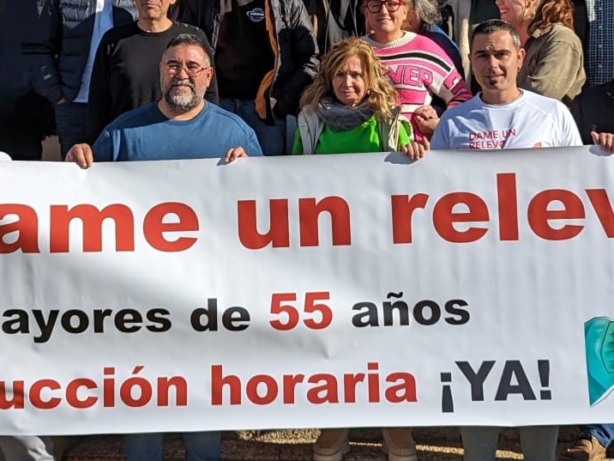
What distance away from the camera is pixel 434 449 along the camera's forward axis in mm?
4173

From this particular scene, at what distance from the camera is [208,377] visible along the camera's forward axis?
3.63m

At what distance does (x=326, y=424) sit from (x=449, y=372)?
473 millimetres

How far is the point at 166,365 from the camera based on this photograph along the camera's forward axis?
3644 mm

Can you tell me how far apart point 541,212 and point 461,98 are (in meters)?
0.87

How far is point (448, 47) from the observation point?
4422mm

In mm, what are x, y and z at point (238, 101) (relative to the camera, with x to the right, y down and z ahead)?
(-307, -594, 4696)

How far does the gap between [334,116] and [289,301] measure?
716 mm

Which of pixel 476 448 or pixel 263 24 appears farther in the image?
pixel 263 24

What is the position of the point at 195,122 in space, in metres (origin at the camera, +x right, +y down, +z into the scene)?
(-0.41, -0.40, 3.81)

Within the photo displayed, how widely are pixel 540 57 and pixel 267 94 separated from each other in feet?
4.08

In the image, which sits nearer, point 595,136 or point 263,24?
point 595,136

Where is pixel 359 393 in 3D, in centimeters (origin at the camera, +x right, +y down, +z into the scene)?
(19, 57, 356)

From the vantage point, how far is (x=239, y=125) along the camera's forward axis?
3.84 m

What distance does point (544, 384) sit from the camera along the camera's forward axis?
3461mm

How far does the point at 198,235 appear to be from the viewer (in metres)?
3.66

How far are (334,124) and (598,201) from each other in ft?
3.35

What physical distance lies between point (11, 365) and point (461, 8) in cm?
281

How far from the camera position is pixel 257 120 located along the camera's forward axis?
462 cm

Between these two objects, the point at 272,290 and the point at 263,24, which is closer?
the point at 272,290

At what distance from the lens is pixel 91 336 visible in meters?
3.68
